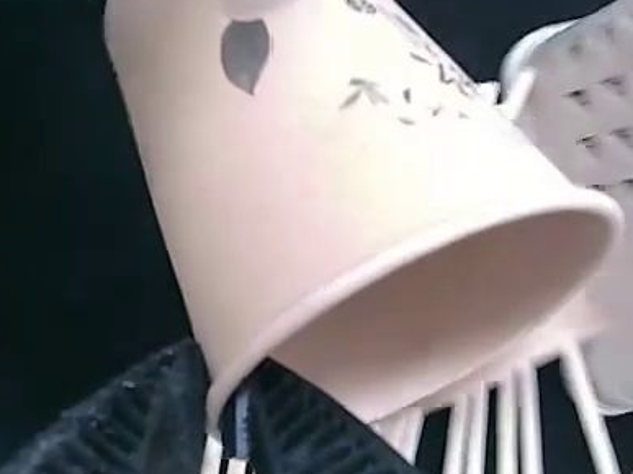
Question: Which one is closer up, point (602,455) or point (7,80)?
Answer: point (7,80)

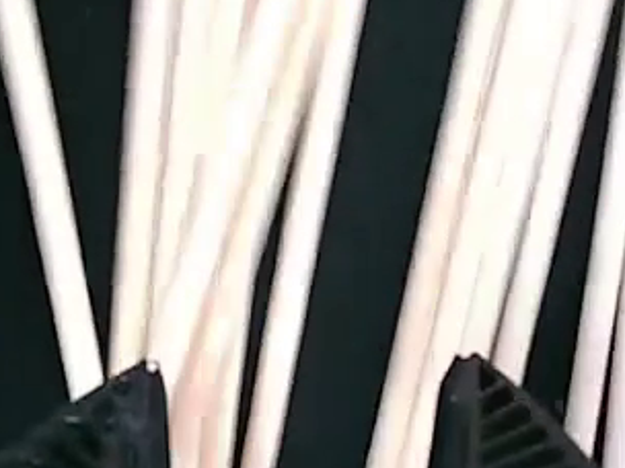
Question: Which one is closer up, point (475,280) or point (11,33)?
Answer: point (11,33)

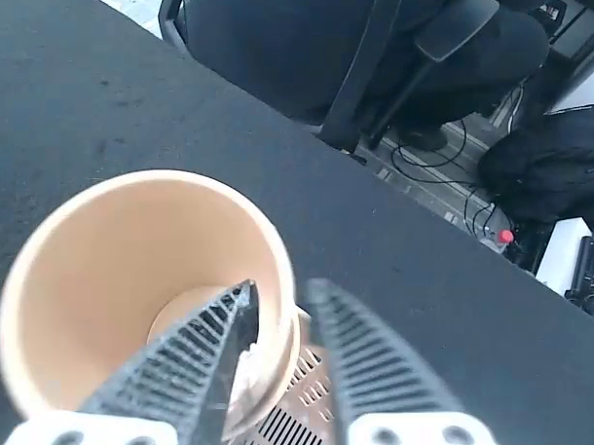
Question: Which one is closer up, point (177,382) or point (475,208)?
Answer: point (177,382)

